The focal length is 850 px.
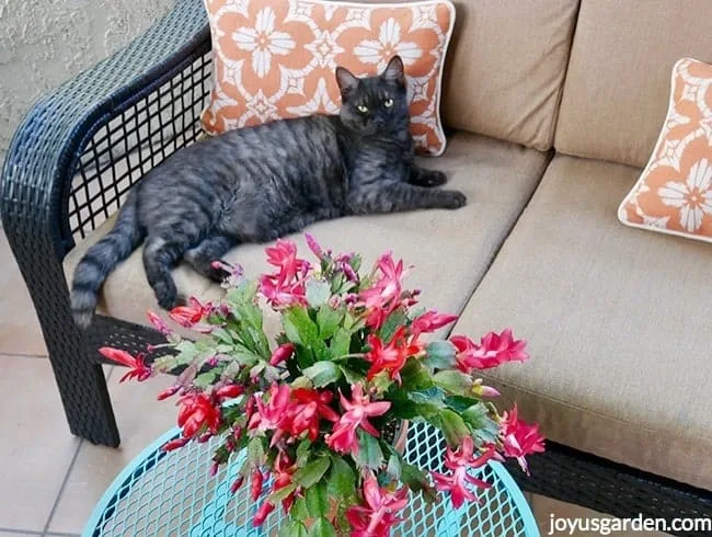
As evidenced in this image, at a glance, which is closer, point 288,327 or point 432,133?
point 288,327

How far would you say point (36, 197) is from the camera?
1.39 meters

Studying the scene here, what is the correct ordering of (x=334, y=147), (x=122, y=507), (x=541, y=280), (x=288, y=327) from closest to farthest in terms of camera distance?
1. (x=288, y=327)
2. (x=122, y=507)
3. (x=541, y=280)
4. (x=334, y=147)

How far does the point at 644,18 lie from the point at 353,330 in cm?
101

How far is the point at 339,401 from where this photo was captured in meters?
0.88

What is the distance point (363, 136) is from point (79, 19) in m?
1.00

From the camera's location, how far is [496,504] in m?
1.17

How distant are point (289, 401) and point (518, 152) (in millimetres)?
1090

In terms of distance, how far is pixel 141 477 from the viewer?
1.16 meters

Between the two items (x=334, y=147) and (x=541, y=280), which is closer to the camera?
(x=541, y=280)

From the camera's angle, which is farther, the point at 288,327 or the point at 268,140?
the point at 268,140

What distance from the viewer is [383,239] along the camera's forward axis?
1.51m

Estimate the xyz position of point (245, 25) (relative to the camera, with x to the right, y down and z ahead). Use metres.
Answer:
(-0.22, -0.47, 1.67)

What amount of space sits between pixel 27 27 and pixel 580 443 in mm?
1768

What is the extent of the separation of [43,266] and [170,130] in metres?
0.96

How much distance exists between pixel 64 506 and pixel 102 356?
311mm

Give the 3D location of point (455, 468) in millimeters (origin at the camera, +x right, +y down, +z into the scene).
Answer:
(99, 200, 853)

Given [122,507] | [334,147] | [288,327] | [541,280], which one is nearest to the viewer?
[288,327]

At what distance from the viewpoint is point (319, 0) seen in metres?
1.66

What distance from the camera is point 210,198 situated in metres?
1.56

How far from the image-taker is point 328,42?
5.39 ft

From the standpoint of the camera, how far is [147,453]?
118 centimetres

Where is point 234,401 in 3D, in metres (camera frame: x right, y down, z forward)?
(-0.13, 0.14, 0.92)
